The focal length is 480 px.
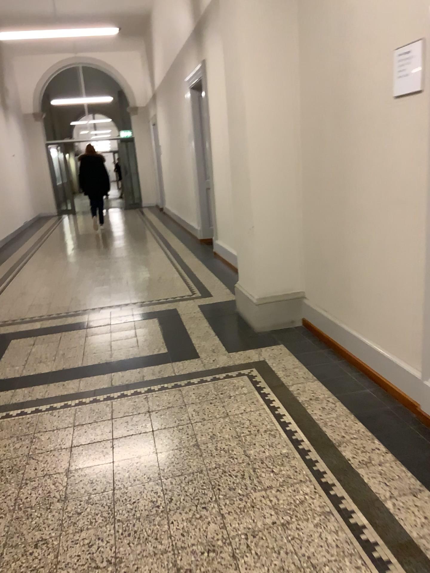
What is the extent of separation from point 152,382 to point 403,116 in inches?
80.2

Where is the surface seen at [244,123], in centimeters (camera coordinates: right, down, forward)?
(21, -112, 339)

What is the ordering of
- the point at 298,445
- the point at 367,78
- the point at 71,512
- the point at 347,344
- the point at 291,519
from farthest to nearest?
1. the point at 347,344
2. the point at 367,78
3. the point at 298,445
4. the point at 71,512
5. the point at 291,519

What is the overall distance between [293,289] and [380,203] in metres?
1.35

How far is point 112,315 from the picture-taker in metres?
4.22

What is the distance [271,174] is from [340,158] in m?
0.66

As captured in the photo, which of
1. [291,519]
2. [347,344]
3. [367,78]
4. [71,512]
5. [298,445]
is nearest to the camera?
[291,519]

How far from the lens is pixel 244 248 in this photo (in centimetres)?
357

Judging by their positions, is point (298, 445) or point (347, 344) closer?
point (298, 445)

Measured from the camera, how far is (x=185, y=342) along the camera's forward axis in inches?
138

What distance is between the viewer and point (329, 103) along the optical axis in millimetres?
2928

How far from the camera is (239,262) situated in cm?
363

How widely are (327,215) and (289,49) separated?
1.18 metres

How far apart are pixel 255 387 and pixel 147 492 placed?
1009 millimetres

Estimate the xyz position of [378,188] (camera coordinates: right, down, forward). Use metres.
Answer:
(0.86, -0.48, 2.50)

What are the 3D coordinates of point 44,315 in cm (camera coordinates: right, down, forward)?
(-154, 32, 433)

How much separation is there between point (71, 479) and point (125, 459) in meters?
0.25

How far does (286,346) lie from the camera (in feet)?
10.9

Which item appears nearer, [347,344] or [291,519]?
[291,519]

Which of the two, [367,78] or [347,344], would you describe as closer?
[367,78]

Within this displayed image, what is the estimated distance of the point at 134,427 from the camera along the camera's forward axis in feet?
8.13

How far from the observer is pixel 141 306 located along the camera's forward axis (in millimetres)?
4387

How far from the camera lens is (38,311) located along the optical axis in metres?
4.44
